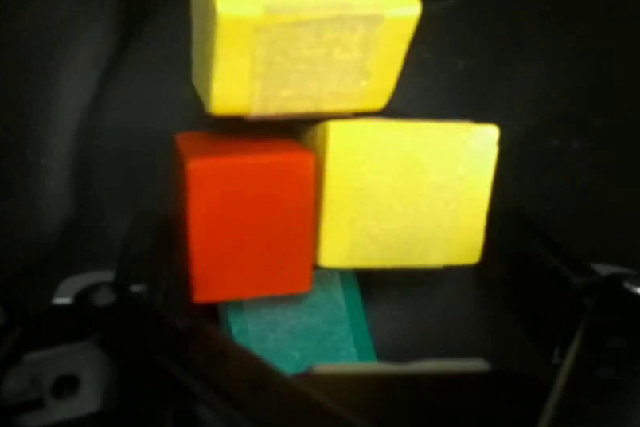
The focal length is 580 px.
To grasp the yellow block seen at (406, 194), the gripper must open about 0.040 meters.
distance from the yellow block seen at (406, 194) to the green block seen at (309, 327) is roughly 0.039 meters
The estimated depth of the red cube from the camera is 0.129 meters.
